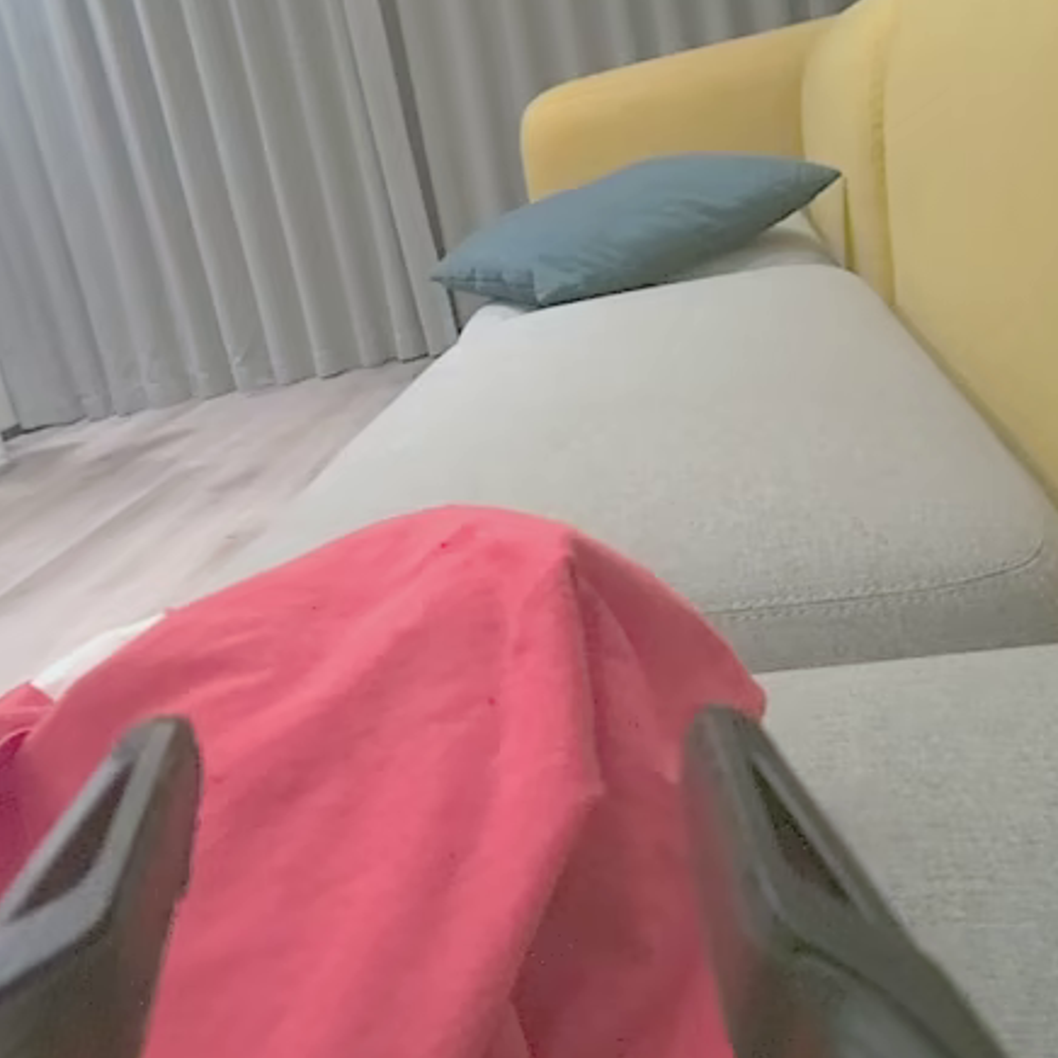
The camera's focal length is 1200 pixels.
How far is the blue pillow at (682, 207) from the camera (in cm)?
170.5
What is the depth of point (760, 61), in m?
2.57
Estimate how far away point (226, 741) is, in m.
0.23
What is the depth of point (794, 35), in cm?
257.0
